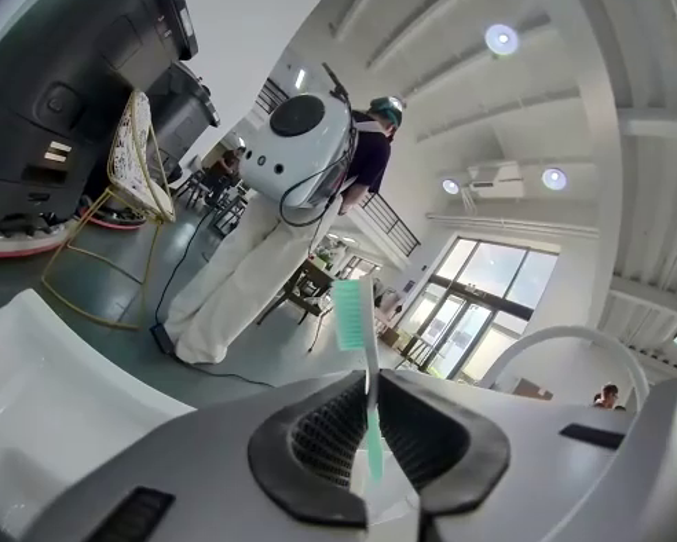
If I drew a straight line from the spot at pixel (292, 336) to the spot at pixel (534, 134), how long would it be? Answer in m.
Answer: 6.012
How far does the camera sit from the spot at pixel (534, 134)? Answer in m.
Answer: 2.817
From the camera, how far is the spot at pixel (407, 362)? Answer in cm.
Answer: 495.8
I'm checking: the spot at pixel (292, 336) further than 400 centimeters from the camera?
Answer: no
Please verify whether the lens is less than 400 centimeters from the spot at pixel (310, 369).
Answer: yes
